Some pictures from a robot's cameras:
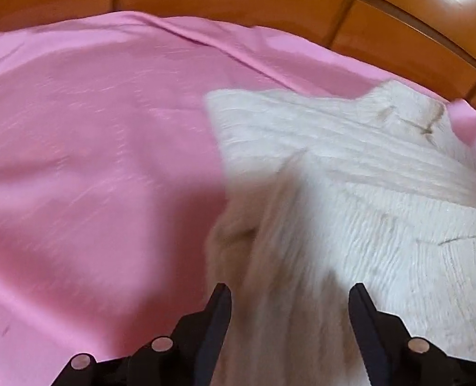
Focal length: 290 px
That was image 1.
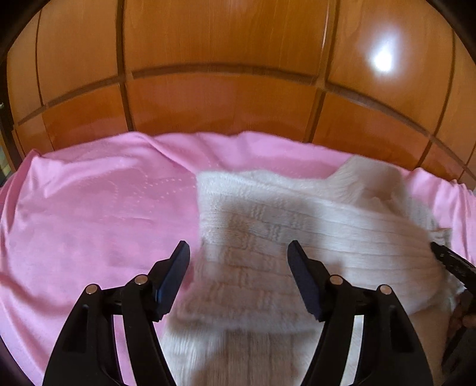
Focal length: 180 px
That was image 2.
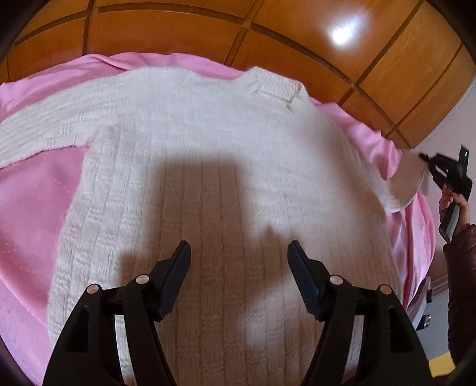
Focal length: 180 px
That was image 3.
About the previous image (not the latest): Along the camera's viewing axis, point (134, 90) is twenty-nine centimetres out.
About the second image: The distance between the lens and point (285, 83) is twenty-seven centimetres.
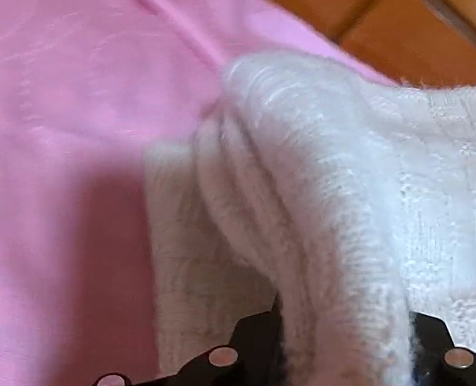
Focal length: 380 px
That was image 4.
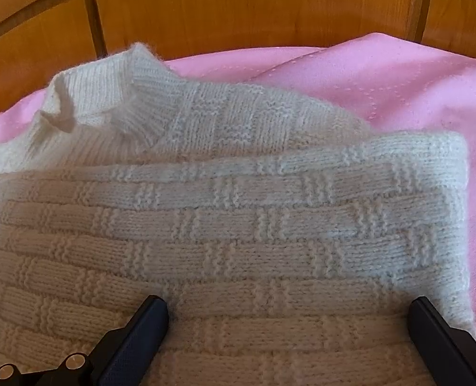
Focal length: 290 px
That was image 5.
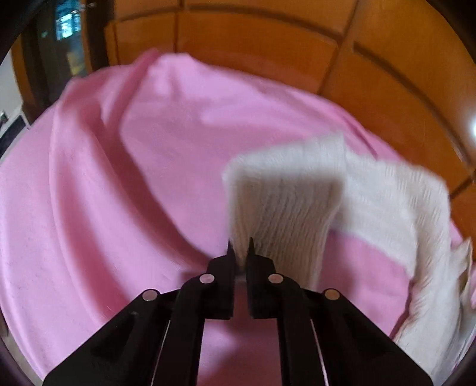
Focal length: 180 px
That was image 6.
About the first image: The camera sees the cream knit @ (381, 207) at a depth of eighteen centimetres.
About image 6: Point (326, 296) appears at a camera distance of six centimetres.
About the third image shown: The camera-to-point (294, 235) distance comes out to seventeen centimetres.
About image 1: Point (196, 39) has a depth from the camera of thirty-four centimetres.
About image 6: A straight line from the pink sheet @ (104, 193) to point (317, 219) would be seventeen centimetres long.
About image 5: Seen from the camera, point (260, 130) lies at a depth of sixteen centimetres.
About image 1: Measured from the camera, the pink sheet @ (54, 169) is eighteen centimetres away.
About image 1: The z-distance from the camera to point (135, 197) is eighteen centimetres.
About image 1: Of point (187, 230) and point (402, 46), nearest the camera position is point (187, 230).
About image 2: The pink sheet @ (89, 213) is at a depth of eighteen centimetres.
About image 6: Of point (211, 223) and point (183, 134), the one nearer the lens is point (211, 223).
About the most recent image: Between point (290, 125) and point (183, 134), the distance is twelve centimetres.
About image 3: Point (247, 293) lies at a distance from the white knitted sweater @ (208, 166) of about twelve centimetres.
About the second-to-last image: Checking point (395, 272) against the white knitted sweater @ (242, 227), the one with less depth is point (395, 272).
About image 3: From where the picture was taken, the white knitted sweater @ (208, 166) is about seventeen centimetres away.
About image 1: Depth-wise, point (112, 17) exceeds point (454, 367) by thirty-two centimetres.
